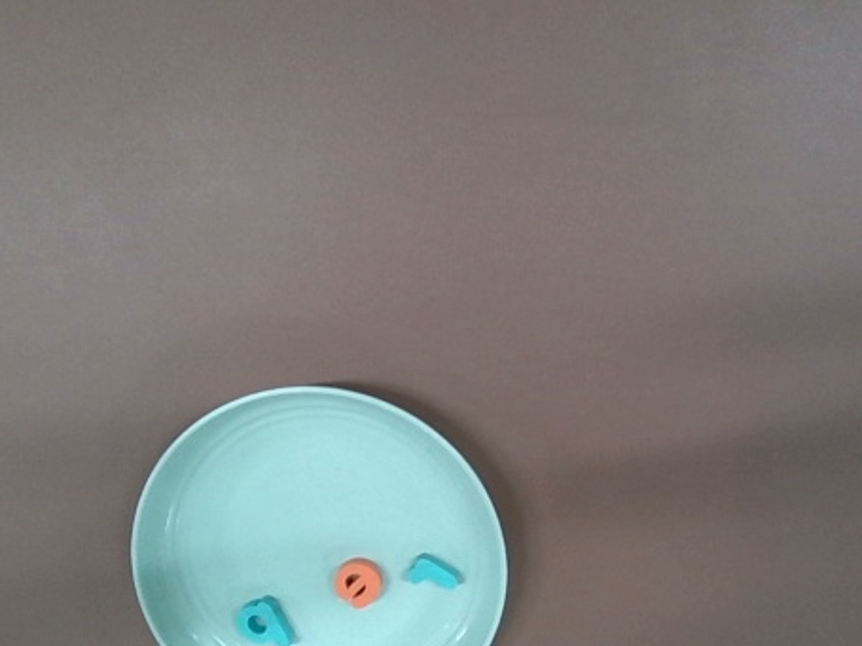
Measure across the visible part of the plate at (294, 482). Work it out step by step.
Real size ≈ 19.6 cm
Opposite edges: (133, 560), (504, 560)
Apparent size = 504 - 133 = 371 px
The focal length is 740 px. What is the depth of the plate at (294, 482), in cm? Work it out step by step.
Distance from the camera = focal length × real size / apparent size = 740 × 19.6 / 371 = 39.1 cm
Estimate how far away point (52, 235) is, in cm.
37.3
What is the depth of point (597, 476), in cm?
38.6
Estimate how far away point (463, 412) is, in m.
0.382
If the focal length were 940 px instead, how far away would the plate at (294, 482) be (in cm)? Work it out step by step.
Distance from the camera = focal length × real size / apparent size = 940 × 19.6 / 371 = 49.7 cm
